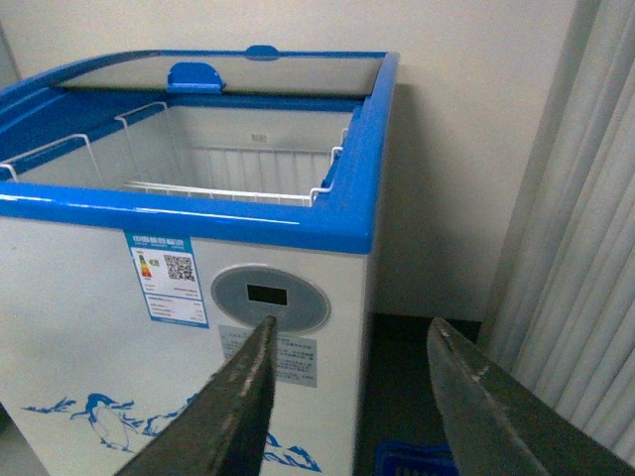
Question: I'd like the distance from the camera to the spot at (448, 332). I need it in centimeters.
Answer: 8.9 centimeters or so.

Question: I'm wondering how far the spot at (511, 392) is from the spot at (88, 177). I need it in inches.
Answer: roughly 28.8 inches

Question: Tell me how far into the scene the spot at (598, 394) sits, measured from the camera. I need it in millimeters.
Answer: I'd say 553 millimeters.

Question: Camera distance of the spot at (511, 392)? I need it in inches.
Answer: Close to 2.8 inches.

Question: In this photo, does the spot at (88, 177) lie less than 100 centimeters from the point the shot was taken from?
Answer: Yes

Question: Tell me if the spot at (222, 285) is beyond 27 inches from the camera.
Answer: No

